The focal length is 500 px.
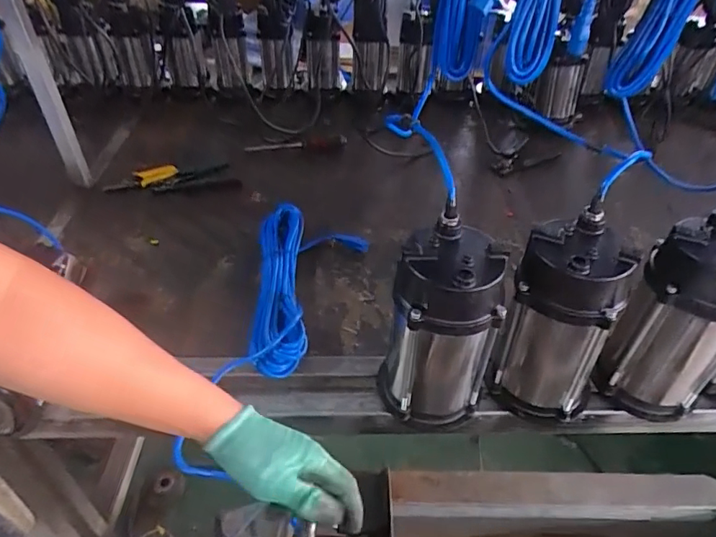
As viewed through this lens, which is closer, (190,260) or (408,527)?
(408,527)

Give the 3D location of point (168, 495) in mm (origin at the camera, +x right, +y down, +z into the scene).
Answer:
(-505, 608, 1347)

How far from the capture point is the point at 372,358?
0.746 m

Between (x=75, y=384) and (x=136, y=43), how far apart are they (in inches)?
42.56

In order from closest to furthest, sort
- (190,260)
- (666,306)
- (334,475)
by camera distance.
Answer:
(334,475), (666,306), (190,260)

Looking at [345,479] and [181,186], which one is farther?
[181,186]

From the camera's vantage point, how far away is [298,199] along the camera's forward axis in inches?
43.02

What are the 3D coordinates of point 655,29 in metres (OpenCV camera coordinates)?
(0.400, -0.320, 0.676)

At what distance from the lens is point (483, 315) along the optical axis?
0.534m

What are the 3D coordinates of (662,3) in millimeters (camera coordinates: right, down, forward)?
(404, -352, 670)

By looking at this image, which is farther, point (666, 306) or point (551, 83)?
point (551, 83)

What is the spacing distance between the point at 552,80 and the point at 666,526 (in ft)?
3.174

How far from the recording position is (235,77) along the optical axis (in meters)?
1.308

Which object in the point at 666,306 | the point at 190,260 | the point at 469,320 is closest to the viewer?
the point at 469,320

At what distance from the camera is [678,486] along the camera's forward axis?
23.87 inches

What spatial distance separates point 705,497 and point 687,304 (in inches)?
9.37

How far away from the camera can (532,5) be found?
2.050 feet

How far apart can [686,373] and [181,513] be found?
123.6 centimetres

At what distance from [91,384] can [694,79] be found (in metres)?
1.528

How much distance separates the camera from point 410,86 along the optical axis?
1423 millimetres

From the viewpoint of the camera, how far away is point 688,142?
1.213 meters

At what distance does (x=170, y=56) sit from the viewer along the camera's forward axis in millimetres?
1255

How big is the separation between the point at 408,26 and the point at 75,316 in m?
0.993
